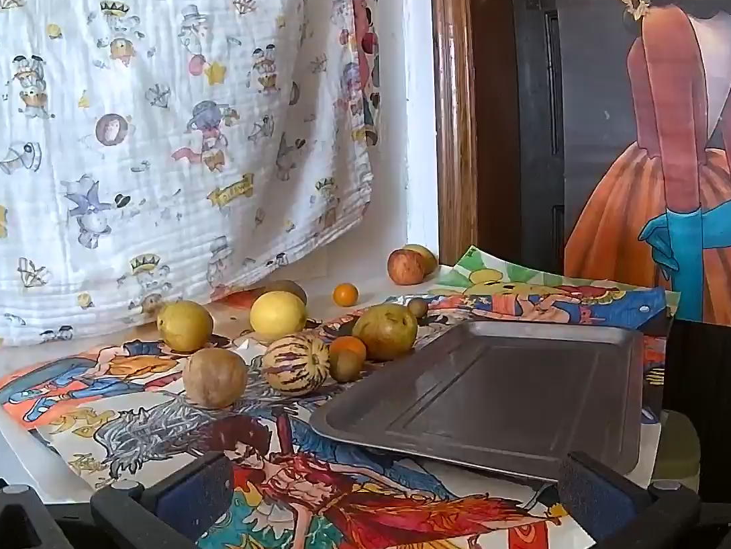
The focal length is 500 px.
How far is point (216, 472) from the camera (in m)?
0.11
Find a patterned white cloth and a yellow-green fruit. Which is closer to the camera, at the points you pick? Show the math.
Patterned white cloth: pixel (108, 79), depth ≈ 40.2 cm
Yellow-green fruit: pixel (280, 312), depth ≈ 51.1 cm
Compare the depths: 40.2 < 51.1
Closer: patterned white cloth
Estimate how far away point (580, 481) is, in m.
0.11
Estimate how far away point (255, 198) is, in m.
0.59
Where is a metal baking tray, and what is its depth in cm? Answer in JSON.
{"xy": [496, 394], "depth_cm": 37.7}
